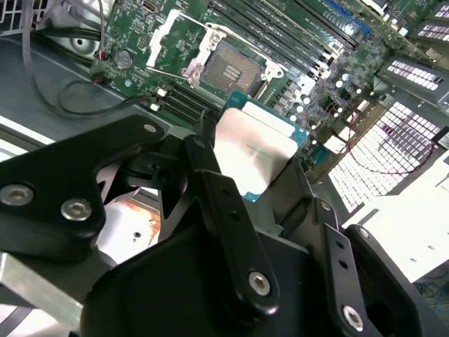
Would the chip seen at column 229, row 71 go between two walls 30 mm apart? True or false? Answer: false
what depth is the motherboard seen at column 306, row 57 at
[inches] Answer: approximately 12.1 in
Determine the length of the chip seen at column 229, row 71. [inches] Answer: approximately 2.6 in
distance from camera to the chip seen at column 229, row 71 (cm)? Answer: approximately 31.8 cm
